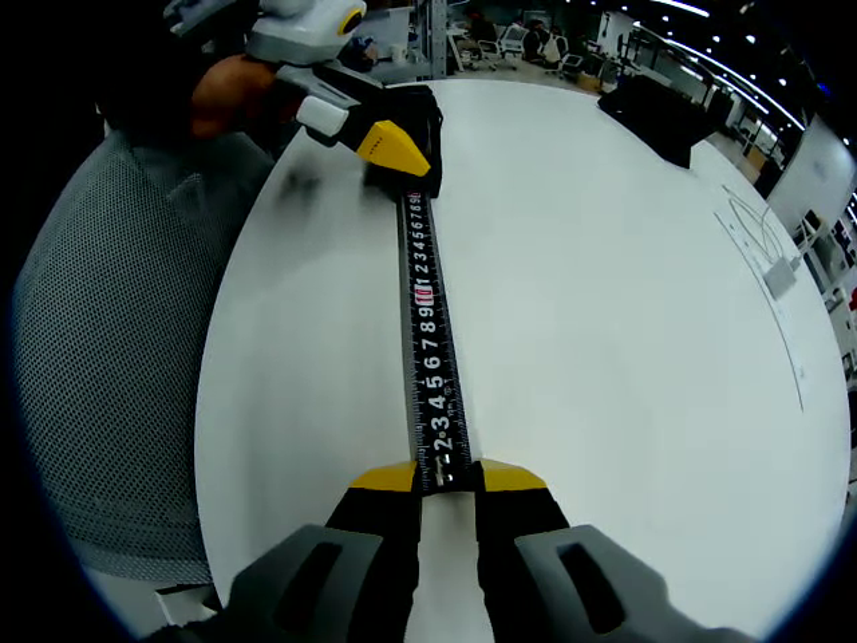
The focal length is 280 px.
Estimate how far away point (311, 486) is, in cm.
11.9
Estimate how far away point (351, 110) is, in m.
0.136
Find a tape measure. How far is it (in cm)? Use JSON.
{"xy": [435, 414], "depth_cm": 12.2}
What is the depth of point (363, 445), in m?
0.130
